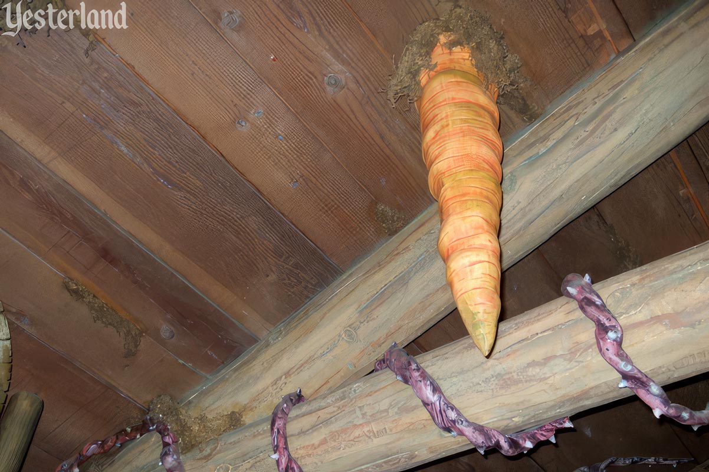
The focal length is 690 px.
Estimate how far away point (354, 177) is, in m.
2.53
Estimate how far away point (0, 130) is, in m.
2.33
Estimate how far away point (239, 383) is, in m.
2.61
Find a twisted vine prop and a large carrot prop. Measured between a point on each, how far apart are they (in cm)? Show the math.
Twisted vine prop: at (455, 416), depth ≈ 192.2 cm
Large carrot prop: at (462, 164), depth ≈ 194.0 cm
Difference across the image ≈ 70.8 cm
Depth difference = 194.0 - 192.2 = 1.8 cm
Distance = √(difference across the image² + depth difference²) = √(70.8² + 1.8²) = 70.8 cm
